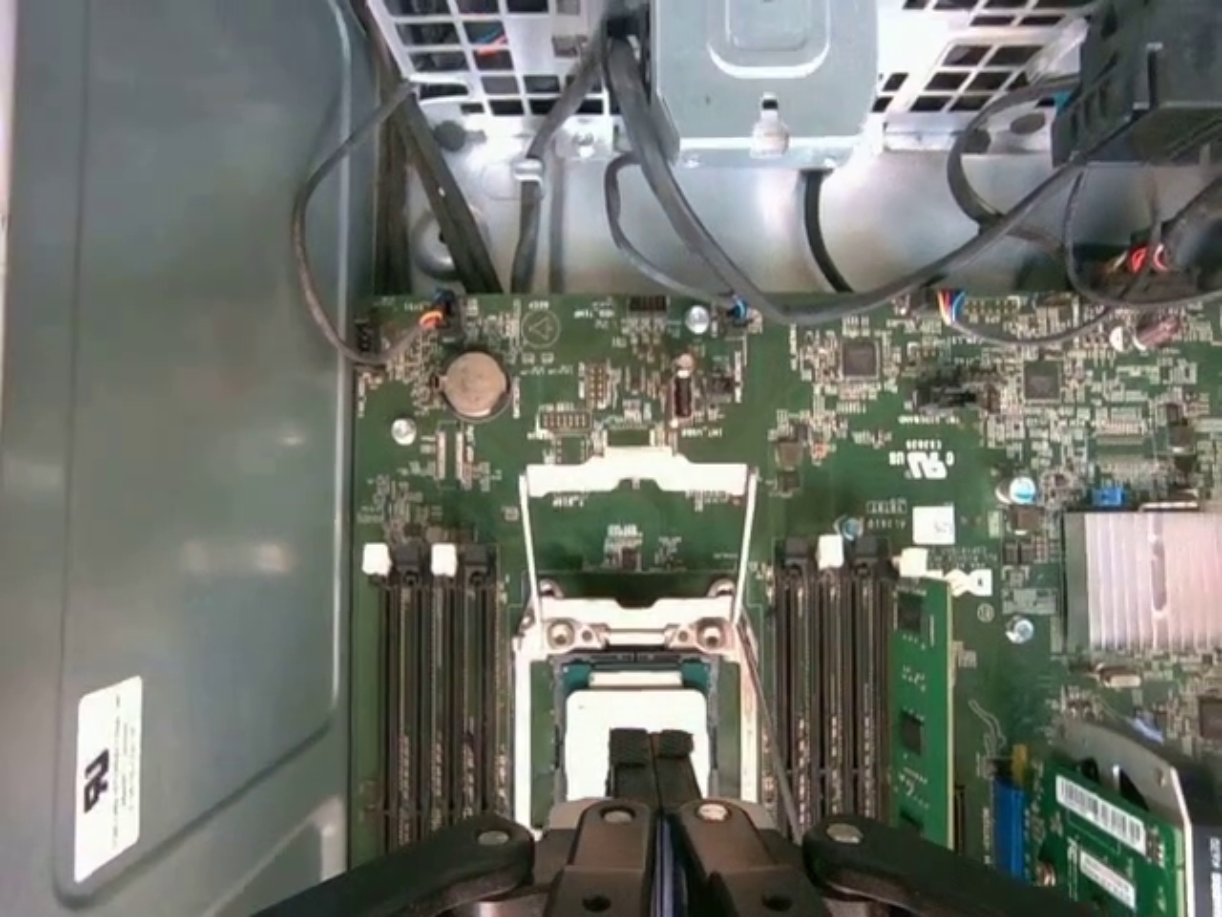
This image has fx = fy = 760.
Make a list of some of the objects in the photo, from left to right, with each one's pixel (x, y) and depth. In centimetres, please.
1. grey metal panel: [172, 440], 15.1 cm
2. black cable: [401, 94], 23.5 cm
3. black cable: [459, 230], 25.6 cm
4. metal CPU socket bracket: [552, 625], 23.4 cm
5. black cable: [585, 75], 22.3 cm
6. black cable: [625, 81], 17.7 cm
7. black cable: [644, 264], 19.5 cm
8. grey metal panel: [736, 83], 16.4 cm
9. black cable: [818, 247], 24.7 cm
10. green motherboard: [883, 564], 23.1 cm
11. grey metal panel: [886, 216], 25.7 cm
12. green RAM module: [921, 667], 21.4 cm
13. black cable: [965, 195], 23.1 cm
14. silver heat sink: [1138, 581], 22.5 cm
15. black cable: [1184, 234], 22.8 cm

